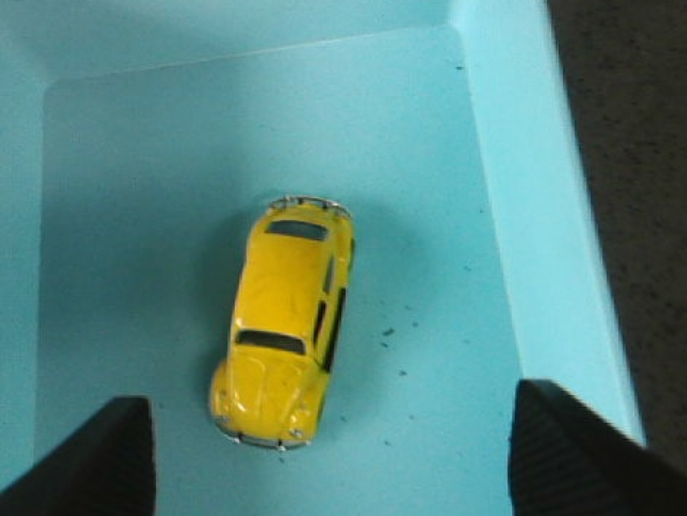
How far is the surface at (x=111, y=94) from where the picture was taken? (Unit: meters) 0.362 m
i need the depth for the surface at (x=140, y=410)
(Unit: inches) 4.2 in
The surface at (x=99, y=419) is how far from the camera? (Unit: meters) 0.103 m
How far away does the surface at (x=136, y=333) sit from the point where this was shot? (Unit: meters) 0.326 m
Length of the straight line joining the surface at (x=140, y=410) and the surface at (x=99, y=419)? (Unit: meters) 0.007 m
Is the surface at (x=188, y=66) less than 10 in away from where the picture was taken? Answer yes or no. no
